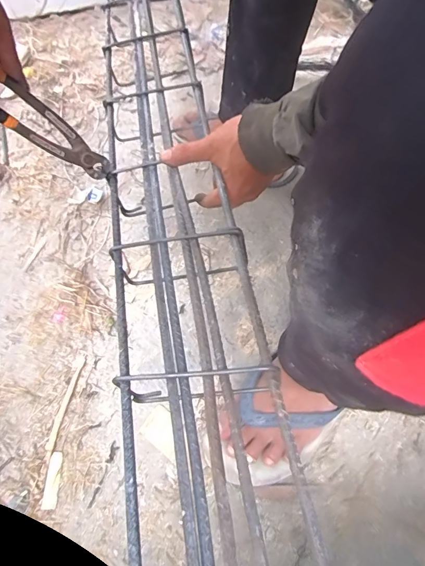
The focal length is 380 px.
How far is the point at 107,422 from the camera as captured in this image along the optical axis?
19.90 inches

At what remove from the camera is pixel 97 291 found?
61.7 centimetres

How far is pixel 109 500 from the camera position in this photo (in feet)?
1.495

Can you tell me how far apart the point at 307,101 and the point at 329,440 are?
38.3 cm

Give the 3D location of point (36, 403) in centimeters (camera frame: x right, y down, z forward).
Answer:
(-24.3, 16.6, 52.3)

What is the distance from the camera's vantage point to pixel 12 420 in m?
0.516

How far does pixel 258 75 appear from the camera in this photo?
1.779ft

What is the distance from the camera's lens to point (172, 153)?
17.40 inches

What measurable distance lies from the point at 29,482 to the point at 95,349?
0.181 metres

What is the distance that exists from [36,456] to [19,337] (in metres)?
0.186

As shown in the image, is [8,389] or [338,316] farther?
[8,389]

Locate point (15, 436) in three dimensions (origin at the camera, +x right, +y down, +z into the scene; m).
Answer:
(-0.261, 0.203, 0.504)

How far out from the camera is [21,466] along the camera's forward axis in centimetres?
47.9

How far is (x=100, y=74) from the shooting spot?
92.7cm

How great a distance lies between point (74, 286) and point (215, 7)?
1.011m

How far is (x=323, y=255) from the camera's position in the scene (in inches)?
4.01

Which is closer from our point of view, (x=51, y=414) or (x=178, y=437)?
(x=178, y=437)

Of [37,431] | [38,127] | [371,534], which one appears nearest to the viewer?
[371,534]

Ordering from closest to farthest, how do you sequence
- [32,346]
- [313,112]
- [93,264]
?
[313,112]
[32,346]
[93,264]

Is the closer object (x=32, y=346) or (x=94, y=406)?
(x=94, y=406)

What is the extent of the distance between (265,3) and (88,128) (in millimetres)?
493

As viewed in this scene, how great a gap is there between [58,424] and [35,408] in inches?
1.85

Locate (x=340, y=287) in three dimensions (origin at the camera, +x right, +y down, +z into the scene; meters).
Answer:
(0.033, 0.001, 0.099)
